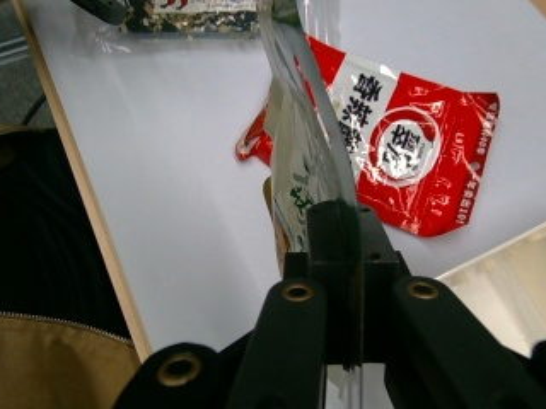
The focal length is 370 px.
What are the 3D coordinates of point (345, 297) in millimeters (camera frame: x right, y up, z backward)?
(15, -20, -77)

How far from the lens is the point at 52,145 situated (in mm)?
441

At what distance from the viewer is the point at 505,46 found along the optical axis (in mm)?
376

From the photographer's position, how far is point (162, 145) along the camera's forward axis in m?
0.349

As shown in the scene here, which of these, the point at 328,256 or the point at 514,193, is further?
the point at 514,193

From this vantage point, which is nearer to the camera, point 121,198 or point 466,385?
point 466,385

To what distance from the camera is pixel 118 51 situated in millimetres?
387

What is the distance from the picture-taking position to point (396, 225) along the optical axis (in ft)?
1.018

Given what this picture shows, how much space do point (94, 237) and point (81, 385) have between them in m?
0.138

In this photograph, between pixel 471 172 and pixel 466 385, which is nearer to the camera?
pixel 466 385

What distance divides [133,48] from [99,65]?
0.037 meters

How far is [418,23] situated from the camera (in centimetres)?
39.0

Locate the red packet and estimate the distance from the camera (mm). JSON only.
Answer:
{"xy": [406, 144], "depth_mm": 339}

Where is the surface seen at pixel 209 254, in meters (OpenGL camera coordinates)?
(-0.052, -0.042, -0.312)

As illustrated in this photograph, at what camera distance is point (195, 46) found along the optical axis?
1.269 feet

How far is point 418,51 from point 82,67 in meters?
0.341

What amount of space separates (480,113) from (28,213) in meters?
0.449

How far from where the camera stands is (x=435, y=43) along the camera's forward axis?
380 millimetres
